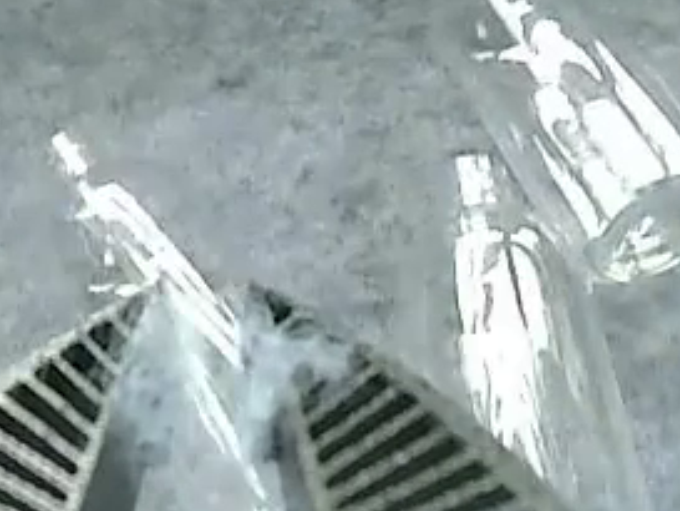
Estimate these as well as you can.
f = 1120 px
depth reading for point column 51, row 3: 337 millimeters
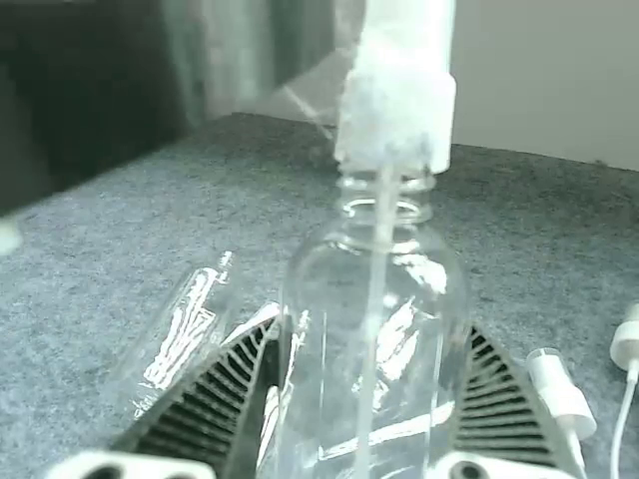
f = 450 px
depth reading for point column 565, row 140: 420 millimeters
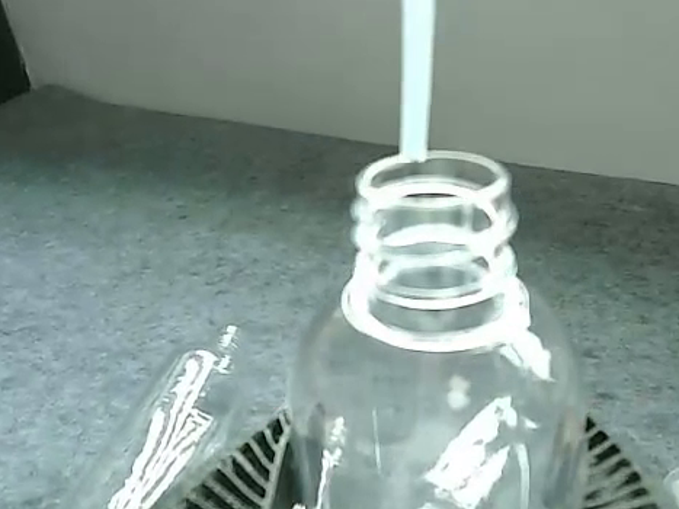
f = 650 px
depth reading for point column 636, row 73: 416 millimeters
